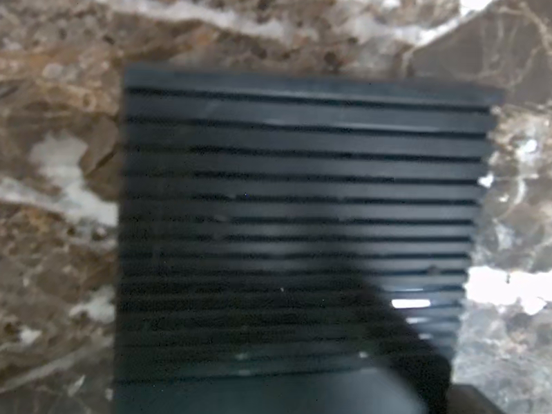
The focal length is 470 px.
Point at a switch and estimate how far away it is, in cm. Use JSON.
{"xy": [293, 202], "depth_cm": 7.7}
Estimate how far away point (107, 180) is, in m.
0.099
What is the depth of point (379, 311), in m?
0.084
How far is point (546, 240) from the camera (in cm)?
12.0
